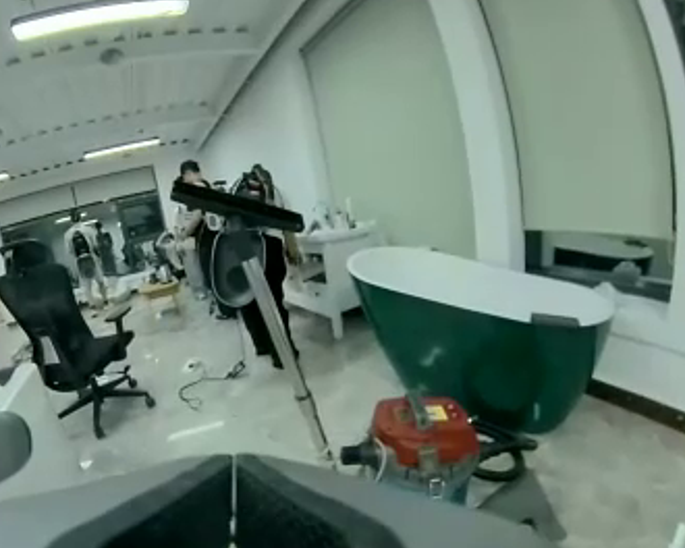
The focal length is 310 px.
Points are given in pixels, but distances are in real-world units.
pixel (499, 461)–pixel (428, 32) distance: 233.4 centimetres
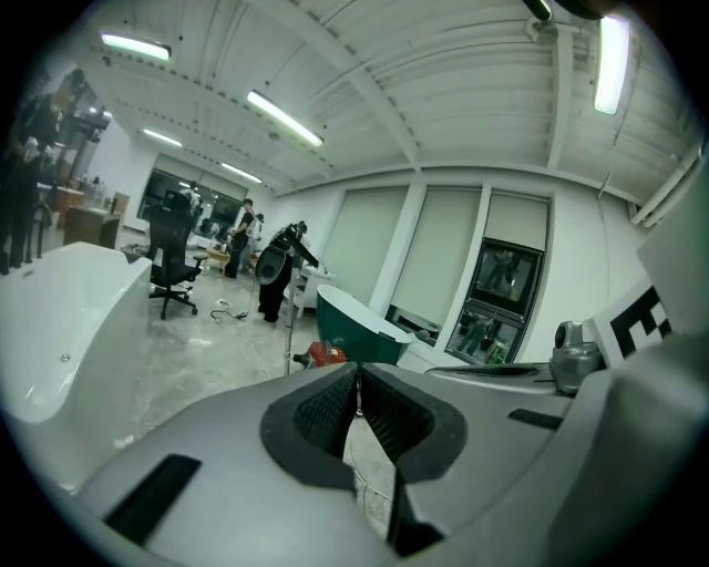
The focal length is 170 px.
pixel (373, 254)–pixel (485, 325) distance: 182.7 centimetres
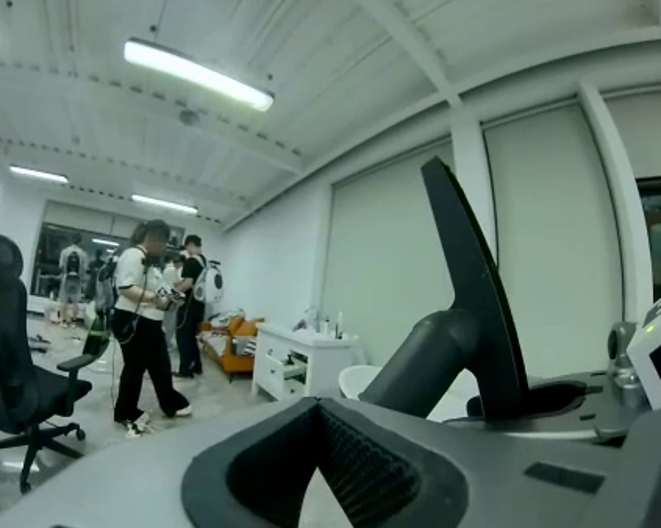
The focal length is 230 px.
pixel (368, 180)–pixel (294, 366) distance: 200.5 centimetres
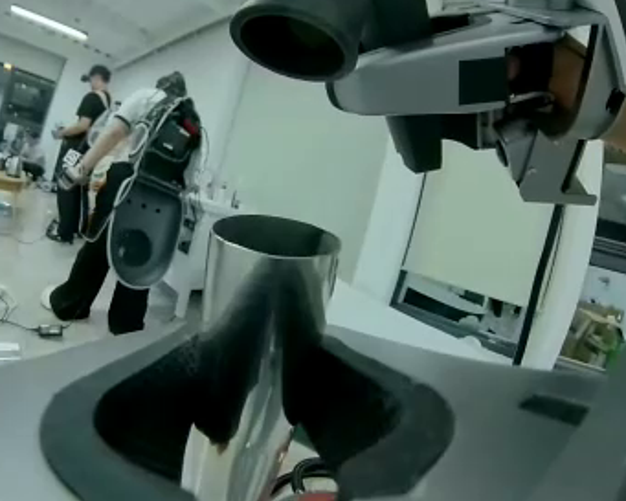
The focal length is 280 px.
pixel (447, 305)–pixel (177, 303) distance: 181.2 centimetres
